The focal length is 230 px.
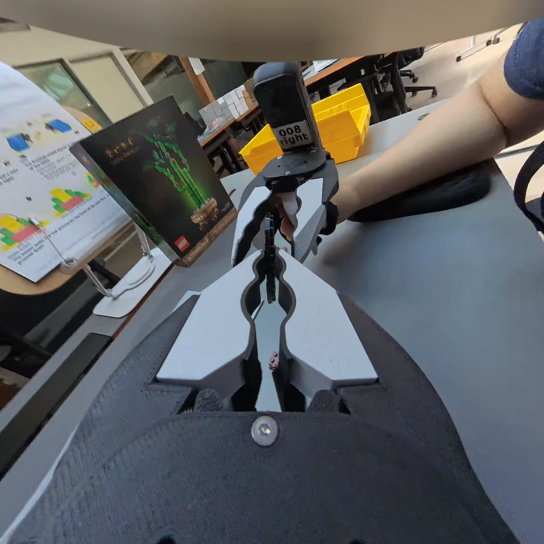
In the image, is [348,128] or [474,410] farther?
[348,128]

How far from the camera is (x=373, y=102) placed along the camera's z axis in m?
1.467

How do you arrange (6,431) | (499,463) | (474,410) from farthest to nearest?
(6,431) → (474,410) → (499,463)

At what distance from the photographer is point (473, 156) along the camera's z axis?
0.981 ft

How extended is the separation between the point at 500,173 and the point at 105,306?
2.458 feet

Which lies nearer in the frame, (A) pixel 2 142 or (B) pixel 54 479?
(B) pixel 54 479

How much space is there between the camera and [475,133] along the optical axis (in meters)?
0.287

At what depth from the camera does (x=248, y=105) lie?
3.205 meters

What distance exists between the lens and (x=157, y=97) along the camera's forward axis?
189.85 inches

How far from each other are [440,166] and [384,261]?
0.155 metres

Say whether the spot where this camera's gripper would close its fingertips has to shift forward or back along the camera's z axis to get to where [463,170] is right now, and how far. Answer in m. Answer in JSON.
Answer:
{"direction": "forward", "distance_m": 0.160}

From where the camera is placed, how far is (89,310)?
1144 millimetres

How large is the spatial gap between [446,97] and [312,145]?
3269 mm

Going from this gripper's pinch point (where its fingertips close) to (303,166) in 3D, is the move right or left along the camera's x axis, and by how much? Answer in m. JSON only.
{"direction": "right", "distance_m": 0.033}

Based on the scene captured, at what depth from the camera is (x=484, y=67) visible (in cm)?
254.2

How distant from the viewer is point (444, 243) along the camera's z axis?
262 millimetres

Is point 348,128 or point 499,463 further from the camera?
point 348,128

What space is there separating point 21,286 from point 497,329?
579mm

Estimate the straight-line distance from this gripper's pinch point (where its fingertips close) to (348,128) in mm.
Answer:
454

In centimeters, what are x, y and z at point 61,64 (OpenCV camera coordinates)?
(-317.2, -311.7, 343.2)

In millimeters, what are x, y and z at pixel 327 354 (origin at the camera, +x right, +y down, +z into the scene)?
(17, 26, 71)

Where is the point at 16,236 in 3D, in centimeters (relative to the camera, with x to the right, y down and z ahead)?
(-39.4, -5.4, 35.1)

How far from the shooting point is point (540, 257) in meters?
0.208

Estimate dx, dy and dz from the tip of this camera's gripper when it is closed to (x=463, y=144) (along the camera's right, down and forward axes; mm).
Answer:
(246, -148, 139)

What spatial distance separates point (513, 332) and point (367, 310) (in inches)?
4.28

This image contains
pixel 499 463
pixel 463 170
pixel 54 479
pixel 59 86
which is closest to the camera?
pixel 54 479

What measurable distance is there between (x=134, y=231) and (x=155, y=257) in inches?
168.77
